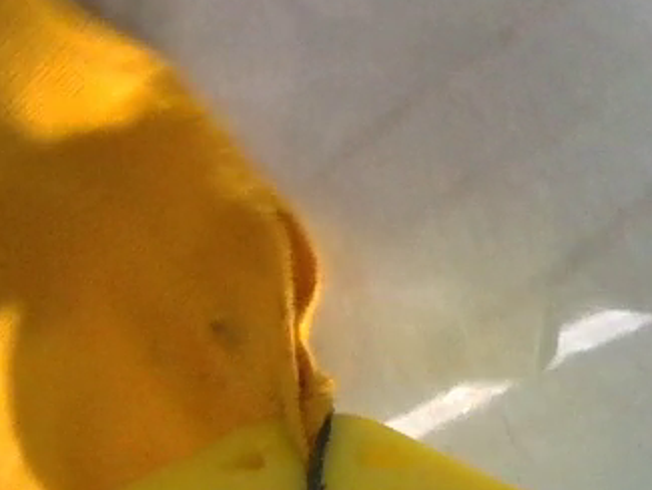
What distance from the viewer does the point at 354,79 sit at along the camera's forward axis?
0.287 feet

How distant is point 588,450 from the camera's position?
0.344 feet

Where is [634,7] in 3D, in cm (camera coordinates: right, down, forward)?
(3.1, -2.4, 7.9)

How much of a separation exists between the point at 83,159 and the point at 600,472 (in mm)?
78

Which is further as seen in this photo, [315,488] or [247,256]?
[247,256]

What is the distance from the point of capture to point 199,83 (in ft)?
0.299

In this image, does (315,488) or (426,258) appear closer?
(315,488)

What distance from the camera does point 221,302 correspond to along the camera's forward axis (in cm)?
10.1

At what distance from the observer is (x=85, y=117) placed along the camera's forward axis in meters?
0.094

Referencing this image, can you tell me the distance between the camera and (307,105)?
3.54 inches

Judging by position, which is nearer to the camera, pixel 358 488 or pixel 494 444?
pixel 358 488

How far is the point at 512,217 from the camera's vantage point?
0.092m

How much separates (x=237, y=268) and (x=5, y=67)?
0.037 m

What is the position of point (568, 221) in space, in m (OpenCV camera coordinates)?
(0.028, -0.003, 0.091)

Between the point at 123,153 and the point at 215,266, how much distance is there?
18mm

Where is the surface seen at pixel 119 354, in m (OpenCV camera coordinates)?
(-0.029, 0.015, 0.110)

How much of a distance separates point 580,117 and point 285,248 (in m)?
0.037

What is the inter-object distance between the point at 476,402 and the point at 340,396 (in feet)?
0.059

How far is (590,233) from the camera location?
0.299 ft

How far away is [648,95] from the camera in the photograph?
8.3 cm
